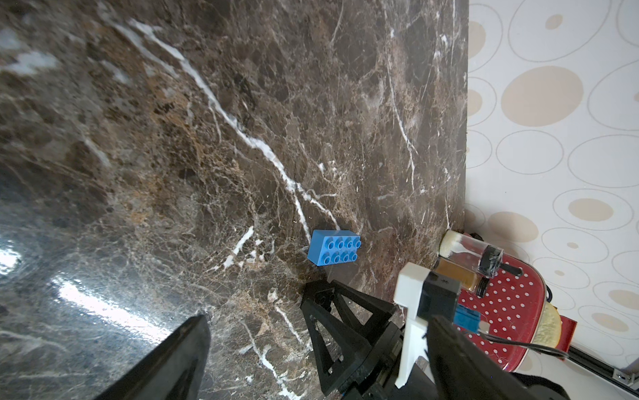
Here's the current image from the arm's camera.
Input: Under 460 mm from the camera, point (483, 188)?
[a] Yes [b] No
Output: [b] No
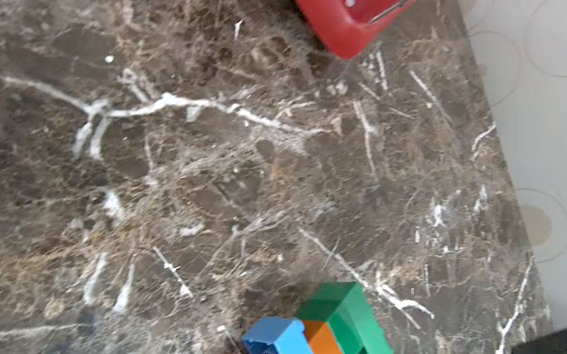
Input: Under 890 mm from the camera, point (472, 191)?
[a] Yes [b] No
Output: [a] Yes
